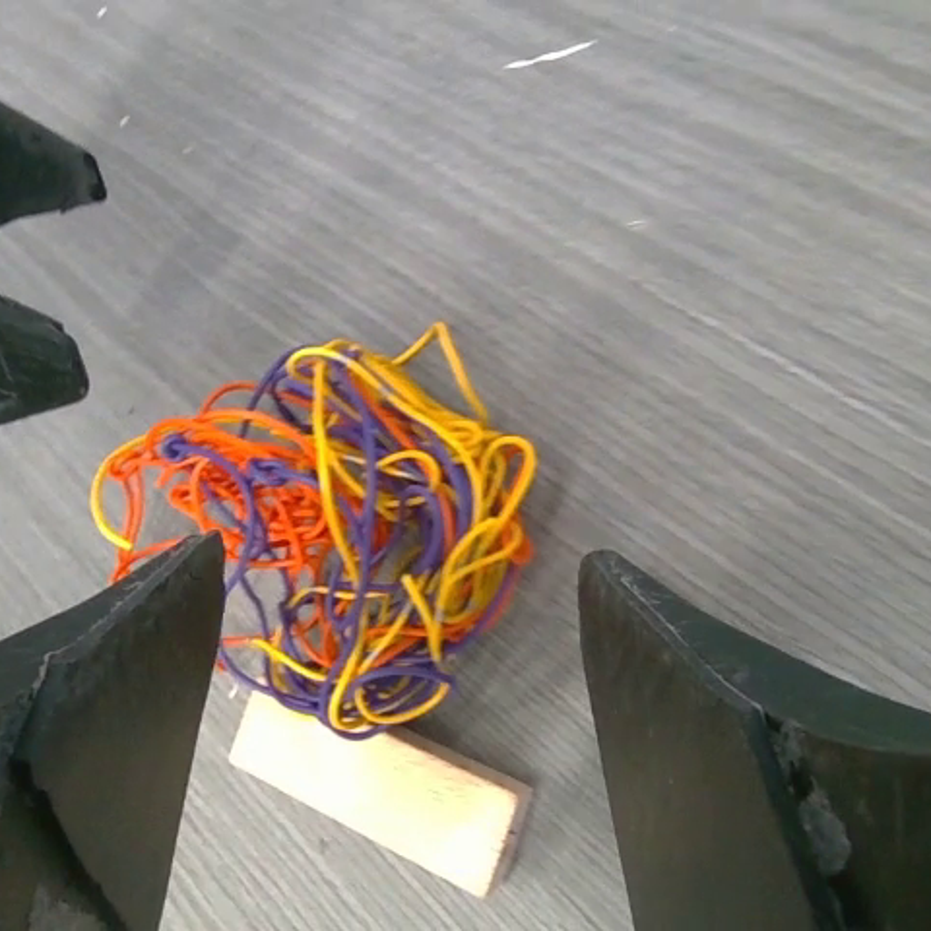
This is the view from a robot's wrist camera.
- How far away does the small tan block sit from the point where this was shot?
- 0.195 m
- The small tan block, left or right of the fingertips, and how much?
- right 0.007 m
